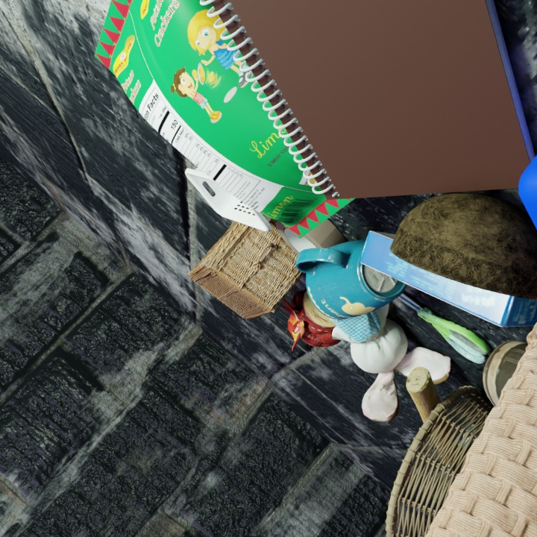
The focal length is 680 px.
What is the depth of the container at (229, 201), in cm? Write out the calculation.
Edges: (185, 170), (268, 230)
True size across the line of sight ≈ 12.4 cm
Size in the image = sqrt((268 - 185)^2 + (230 - 170)^2) = 102 px
Depth = focal length * true size / size in the image = 680 * 12.4 / 102 = 82.7 cm
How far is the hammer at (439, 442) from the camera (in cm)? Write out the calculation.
Edges: (473, 386), (416, 513)
True size across the line of sight ≈ 18.5 cm
Size in the image = sqrt((473 - 416)^2 + (513 - 386)^2) = 139 px
Depth = focal length * true size / size in the image = 680 * 18.5 / 139 = 90.5 cm
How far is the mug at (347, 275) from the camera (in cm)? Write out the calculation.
Edges: (324, 314), (401, 282)
True size across the line of sight ≈ 8.9 cm
Size in the image = sqrt((401 - 324)^2 + (314 - 282)^2) = 83 px
Depth = focal length * true size / size in the image = 680 * 8.9 / 83 = 72.9 cm
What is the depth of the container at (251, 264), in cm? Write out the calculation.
Edges: (282, 231), (224, 304)
True size across the line of sight ≈ 13.1 cm
Size in the image = sqrt((282 - 224)^2 + (304 - 231)^2) = 93 px
Depth = focal length * true size / size in the image = 680 * 13.1 / 93 = 95.8 cm
